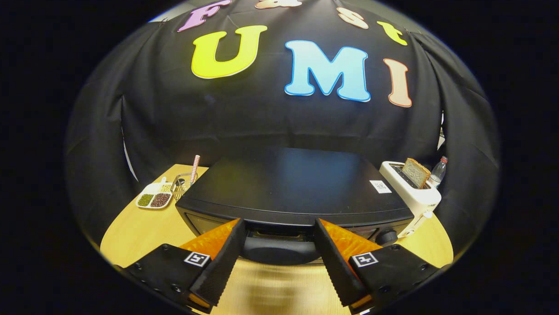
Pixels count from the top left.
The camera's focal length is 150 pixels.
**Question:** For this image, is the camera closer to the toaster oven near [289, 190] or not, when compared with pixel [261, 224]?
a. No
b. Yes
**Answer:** a.

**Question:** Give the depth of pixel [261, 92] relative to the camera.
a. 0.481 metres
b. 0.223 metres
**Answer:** a.

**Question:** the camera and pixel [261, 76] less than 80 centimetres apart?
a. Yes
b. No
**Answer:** a.

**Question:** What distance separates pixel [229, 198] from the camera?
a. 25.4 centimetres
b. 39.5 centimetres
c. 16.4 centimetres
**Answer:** c.

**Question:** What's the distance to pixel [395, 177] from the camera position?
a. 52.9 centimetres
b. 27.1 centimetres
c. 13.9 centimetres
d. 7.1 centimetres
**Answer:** b.

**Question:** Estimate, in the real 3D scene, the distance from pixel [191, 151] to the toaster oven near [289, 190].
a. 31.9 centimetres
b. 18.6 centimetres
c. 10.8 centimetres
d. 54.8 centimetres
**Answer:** d.

